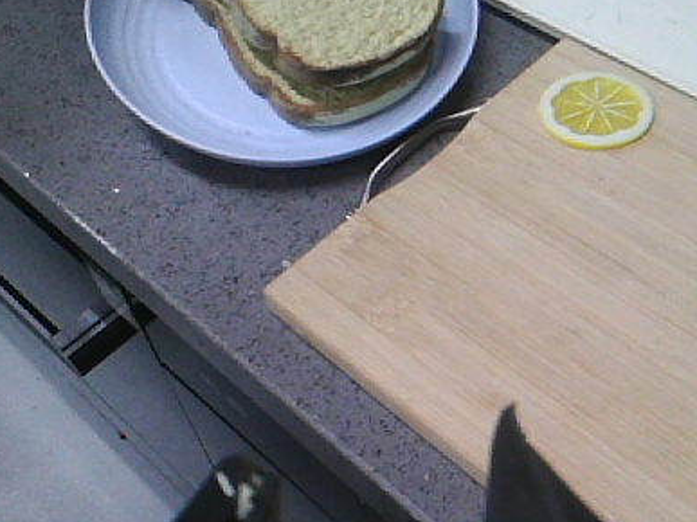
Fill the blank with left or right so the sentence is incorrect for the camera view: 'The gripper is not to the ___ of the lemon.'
Left.
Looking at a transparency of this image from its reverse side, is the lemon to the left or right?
Left.
